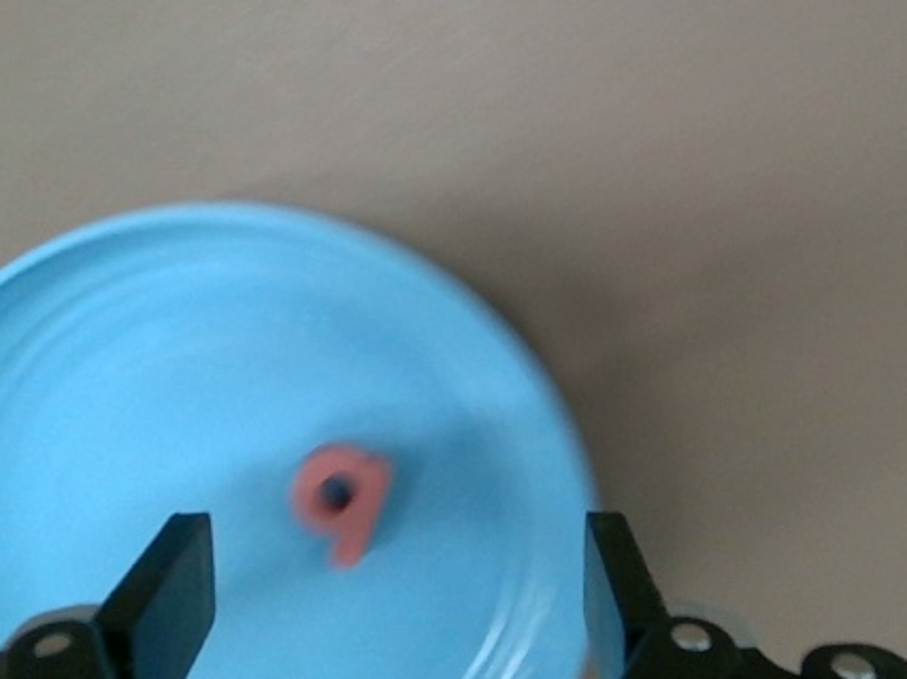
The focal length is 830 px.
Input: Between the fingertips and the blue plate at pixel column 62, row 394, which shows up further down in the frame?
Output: The fingertips.
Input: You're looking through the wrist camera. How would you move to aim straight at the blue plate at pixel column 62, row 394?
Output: Left: 3.8 inches, up: 0.4 inches.
